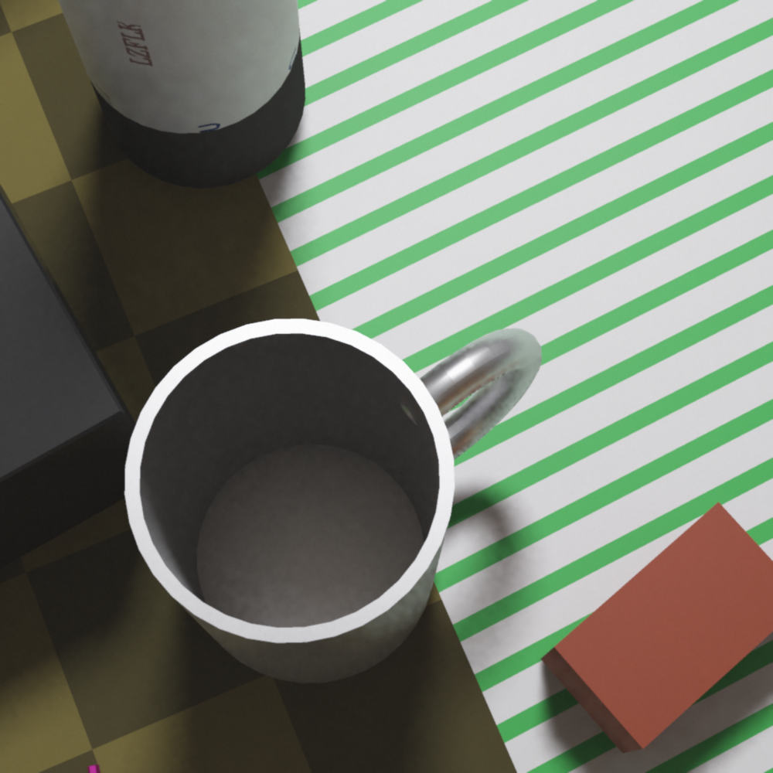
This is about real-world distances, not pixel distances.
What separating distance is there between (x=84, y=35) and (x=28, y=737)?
0.606 ft

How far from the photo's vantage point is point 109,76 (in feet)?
1.34

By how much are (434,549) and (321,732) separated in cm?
12.1

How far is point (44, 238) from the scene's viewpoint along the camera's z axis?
46.6 centimetres

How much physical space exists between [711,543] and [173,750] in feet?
0.50

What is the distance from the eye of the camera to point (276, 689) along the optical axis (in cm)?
43.4

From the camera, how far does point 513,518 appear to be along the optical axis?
446 mm

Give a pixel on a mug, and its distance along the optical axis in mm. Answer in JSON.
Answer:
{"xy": [310, 486], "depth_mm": 444}

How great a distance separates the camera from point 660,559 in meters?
0.41

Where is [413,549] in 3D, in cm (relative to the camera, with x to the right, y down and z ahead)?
(0.7, 4.5, 43.9)

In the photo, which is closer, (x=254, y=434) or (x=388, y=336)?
(x=254, y=434)

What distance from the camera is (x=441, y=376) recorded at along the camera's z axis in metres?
0.35

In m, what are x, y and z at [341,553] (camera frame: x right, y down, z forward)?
(-0.012, 0.045, 0.439)

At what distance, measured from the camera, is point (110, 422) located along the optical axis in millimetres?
377

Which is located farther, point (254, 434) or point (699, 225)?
point (699, 225)

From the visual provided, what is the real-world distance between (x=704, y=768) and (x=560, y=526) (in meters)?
0.07

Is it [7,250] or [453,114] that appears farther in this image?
[453,114]

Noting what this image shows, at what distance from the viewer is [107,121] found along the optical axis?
460mm
